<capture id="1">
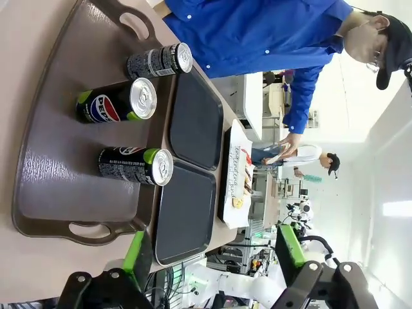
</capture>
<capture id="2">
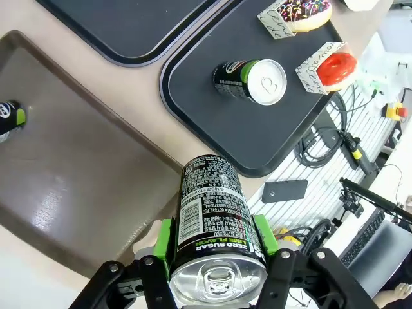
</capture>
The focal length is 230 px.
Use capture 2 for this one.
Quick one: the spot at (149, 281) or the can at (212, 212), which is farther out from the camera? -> The can at (212, 212).
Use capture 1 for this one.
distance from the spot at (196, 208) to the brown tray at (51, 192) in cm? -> About 47.7 cm.
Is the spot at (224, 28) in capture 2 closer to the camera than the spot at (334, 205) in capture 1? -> Yes.
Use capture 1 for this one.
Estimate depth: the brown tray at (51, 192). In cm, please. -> About 27.1 cm.
